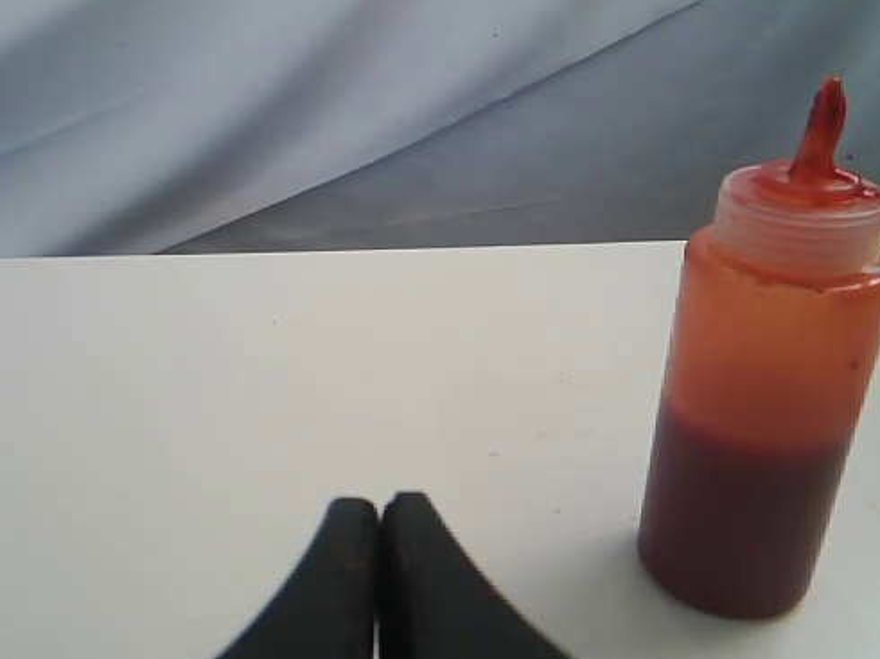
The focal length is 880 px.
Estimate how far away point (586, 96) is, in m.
1.109
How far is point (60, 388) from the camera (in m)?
0.534
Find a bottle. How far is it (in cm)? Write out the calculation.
Position in the image: (765, 390)
Edges: (692, 606), (843, 93)
Apparent size = sqrt((843 - 692)**2 + (606 - 93)**2) = 535 px
True size ~ 20.5 cm
Distance from the camera = focal length * true size / apparent size = 880 * 20.5 / 535 = 33.7 cm
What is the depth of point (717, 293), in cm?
30.9
